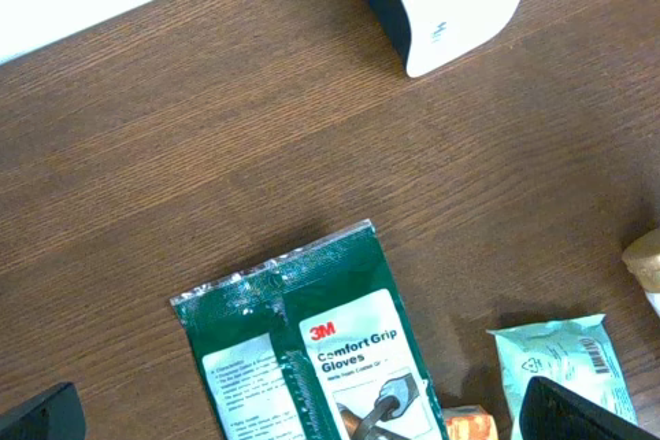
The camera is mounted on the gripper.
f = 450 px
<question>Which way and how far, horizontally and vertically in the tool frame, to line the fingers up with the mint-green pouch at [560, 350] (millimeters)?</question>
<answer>right 160, then down 106</answer>
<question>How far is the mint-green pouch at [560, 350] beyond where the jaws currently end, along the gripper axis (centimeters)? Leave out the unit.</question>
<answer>14.9</answer>
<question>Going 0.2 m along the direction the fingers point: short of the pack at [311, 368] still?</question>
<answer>no</answer>
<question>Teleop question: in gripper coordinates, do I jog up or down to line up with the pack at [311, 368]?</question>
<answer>down</answer>
